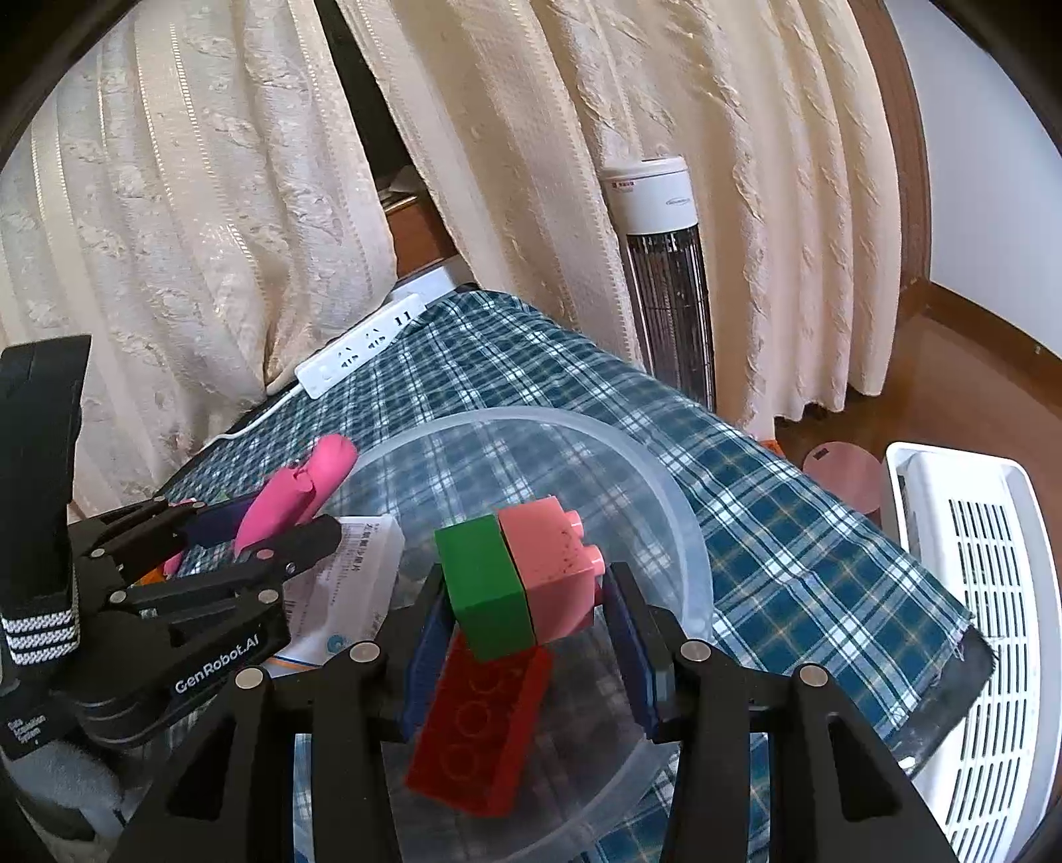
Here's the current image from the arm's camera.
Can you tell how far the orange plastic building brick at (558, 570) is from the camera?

Estimated at 10.4 centimeters.

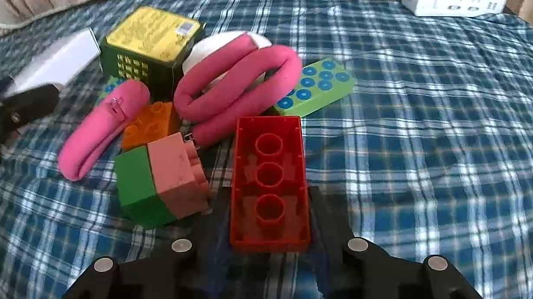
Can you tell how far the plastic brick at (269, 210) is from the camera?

Estimated at 10.5 centimeters.

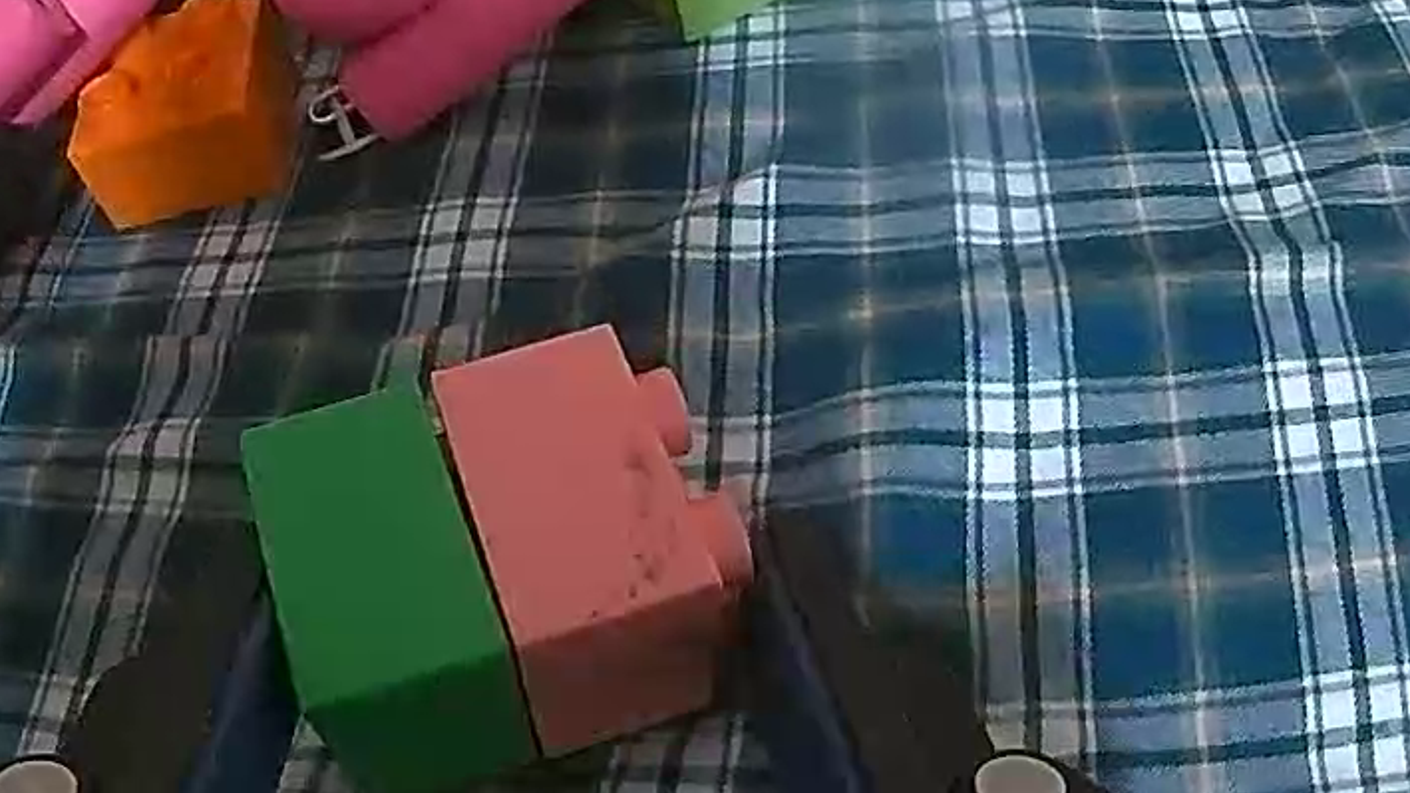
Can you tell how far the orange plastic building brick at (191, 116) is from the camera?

Estimated at 18.3 centimeters.

